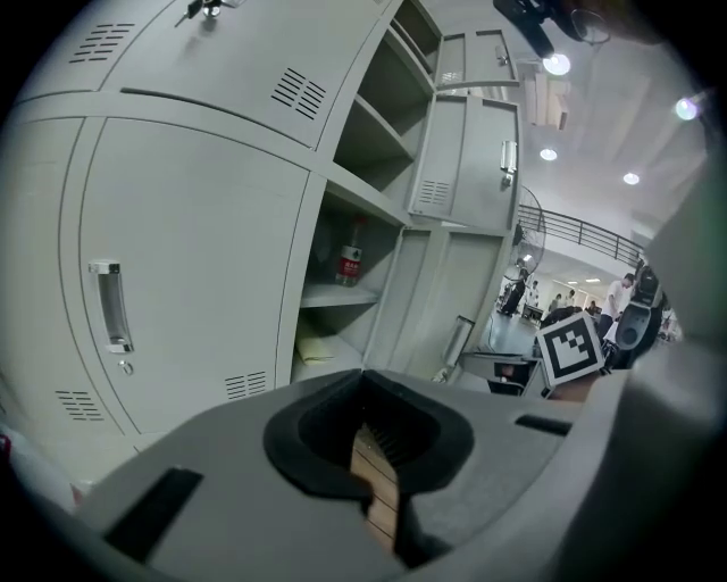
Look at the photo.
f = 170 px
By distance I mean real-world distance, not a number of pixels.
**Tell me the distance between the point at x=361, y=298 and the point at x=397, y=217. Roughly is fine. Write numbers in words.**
Twenty-three centimetres.

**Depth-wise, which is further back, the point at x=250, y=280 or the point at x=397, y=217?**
The point at x=397, y=217.

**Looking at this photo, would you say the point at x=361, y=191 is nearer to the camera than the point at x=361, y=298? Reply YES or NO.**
YES.

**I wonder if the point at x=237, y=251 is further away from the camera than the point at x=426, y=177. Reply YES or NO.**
NO.

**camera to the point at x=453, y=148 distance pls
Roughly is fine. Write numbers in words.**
Thirty-four centimetres.

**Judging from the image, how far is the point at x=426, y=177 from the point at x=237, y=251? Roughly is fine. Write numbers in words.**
Forty-five centimetres.

